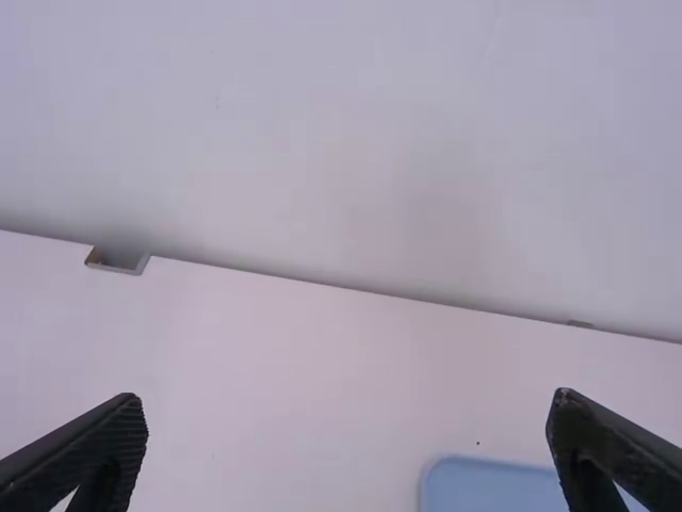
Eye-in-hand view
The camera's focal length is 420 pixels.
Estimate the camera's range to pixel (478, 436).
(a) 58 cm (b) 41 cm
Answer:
(b) 41 cm
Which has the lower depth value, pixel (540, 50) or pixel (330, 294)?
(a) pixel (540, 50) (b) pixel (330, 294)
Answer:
(a) pixel (540, 50)
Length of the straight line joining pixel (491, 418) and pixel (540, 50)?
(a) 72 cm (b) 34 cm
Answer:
(b) 34 cm
